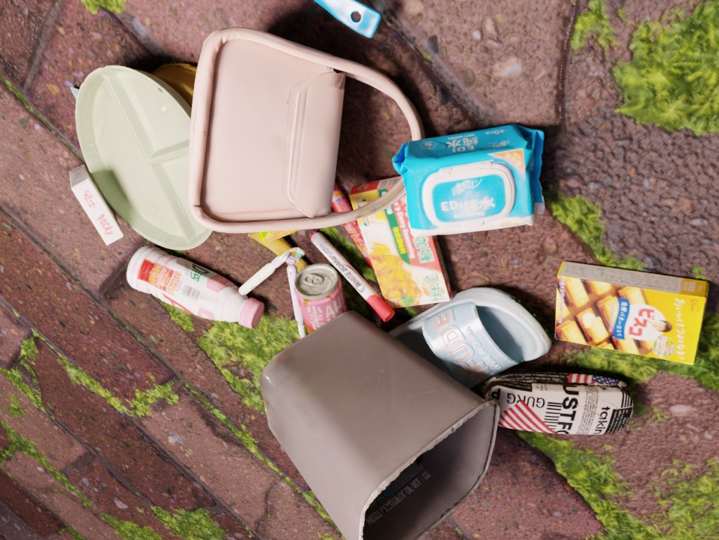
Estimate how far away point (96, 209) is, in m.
0.909
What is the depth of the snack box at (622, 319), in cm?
70.3
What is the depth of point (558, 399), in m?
0.743
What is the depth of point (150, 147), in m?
0.804
